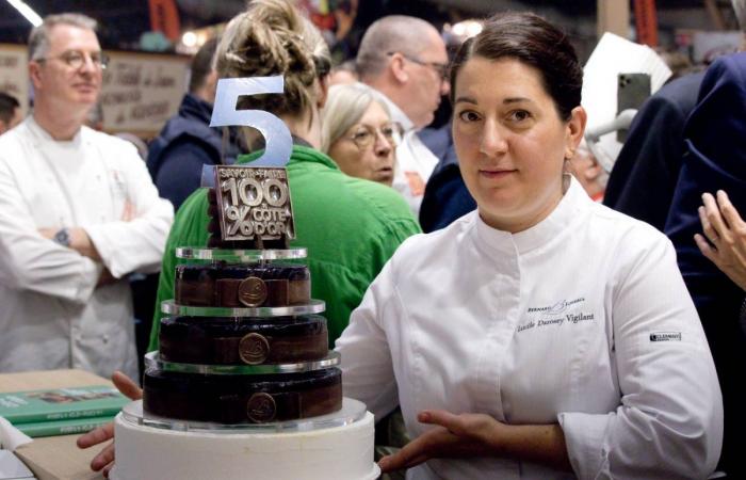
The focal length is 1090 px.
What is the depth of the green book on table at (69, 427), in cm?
249.4
